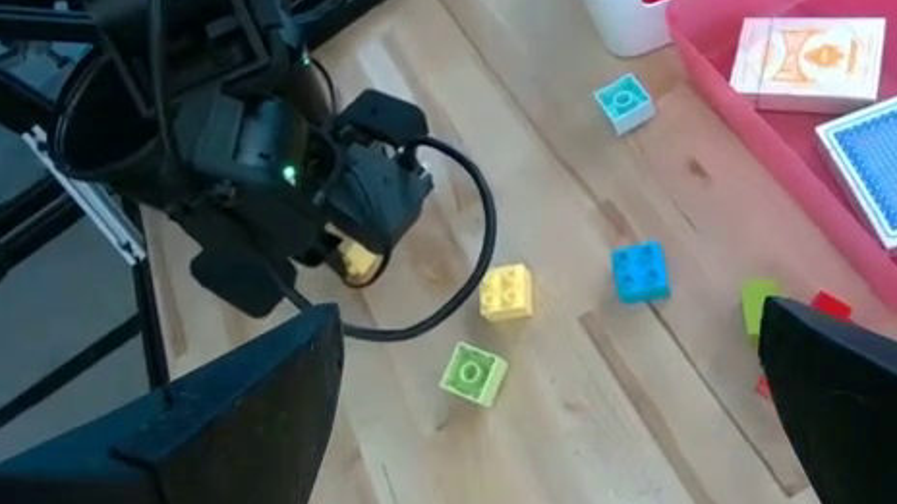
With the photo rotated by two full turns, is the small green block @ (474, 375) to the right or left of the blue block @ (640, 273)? left
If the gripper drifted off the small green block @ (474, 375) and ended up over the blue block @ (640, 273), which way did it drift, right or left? right
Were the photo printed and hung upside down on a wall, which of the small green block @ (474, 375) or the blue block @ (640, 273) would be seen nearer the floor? the blue block
